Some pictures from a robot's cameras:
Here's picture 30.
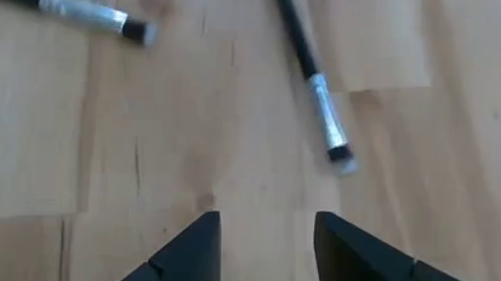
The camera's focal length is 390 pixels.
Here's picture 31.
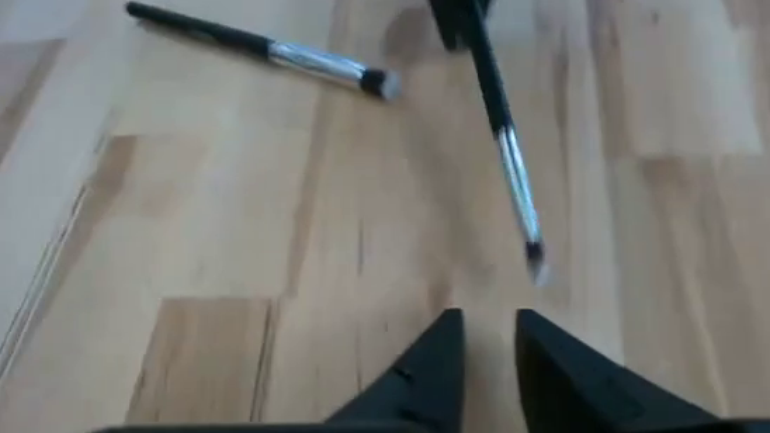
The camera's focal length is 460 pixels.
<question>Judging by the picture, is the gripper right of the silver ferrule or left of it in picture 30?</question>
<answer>Right</answer>
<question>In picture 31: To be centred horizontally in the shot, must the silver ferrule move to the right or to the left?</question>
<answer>Left</answer>
